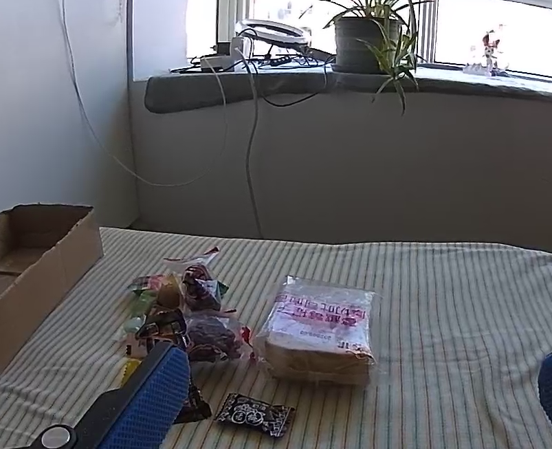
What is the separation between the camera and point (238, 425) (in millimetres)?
265

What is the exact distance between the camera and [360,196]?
2.695ft

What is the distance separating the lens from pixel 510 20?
4.080ft

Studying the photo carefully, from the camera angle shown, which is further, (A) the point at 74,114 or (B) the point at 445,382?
(A) the point at 74,114

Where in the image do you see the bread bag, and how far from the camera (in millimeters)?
(322, 331), 295 millimeters

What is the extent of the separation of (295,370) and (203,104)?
66.7 centimetres

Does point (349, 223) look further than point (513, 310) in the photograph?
Yes

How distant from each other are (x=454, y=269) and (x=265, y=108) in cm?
51.0

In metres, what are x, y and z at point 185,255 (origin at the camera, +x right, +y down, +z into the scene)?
(-0.110, 0.036, 0.503)

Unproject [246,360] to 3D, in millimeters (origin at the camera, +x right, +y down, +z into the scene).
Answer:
(-27, 110, 334)

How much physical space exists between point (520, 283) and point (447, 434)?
0.229 meters

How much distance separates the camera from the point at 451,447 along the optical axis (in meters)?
0.226

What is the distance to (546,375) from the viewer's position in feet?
0.272

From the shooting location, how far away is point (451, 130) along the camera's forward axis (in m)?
0.737

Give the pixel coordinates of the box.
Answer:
(8, 276)

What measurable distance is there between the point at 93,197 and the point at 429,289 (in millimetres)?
667

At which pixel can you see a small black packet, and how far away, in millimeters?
(254, 413), 264 millimeters

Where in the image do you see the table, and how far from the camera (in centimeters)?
[462,447], 22.5 centimeters

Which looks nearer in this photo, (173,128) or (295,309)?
(295,309)

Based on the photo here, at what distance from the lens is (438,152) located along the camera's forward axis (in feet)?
2.486

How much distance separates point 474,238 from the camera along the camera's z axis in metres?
0.801
